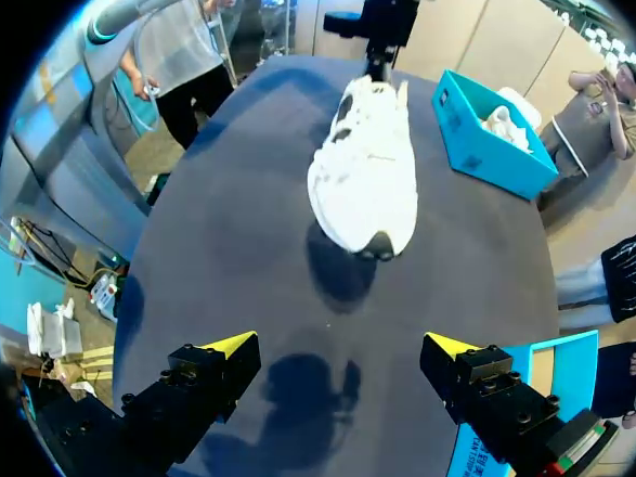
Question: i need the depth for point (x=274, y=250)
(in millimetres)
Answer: Measured from the camera, point (x=274, y=250) is 361 millimetres away.

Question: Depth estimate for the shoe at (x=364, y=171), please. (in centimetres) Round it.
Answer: The distance between the lens and the shoe at (x=364, y=171) is 19 centimetres.

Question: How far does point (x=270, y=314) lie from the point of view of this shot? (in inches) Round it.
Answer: The z-distance from the camera to point (x=270, y=314) is 12 inches.

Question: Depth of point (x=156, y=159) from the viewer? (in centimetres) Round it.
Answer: Measured from the camera, point (x=156, y=159) is 152 centimetres away.

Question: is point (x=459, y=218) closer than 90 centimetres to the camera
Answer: yes

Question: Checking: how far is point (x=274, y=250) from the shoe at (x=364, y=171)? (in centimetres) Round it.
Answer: The real-world distance between point (x=274, y=250) and the shoe at (x=364, y=171) is approximately 22 centimetres.

